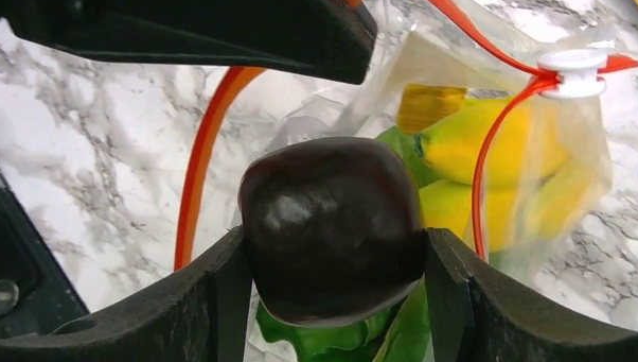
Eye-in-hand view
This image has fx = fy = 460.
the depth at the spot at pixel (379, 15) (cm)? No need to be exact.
41 cm or so.

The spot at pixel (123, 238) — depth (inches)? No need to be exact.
Close to 17 in.

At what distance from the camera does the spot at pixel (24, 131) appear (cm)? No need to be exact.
It's 48 cm away.

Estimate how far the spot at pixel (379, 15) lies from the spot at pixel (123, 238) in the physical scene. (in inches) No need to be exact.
It's about 12 in.

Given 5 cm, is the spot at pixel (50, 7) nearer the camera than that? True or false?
False.

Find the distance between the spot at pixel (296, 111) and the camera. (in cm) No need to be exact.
40 cm or so.

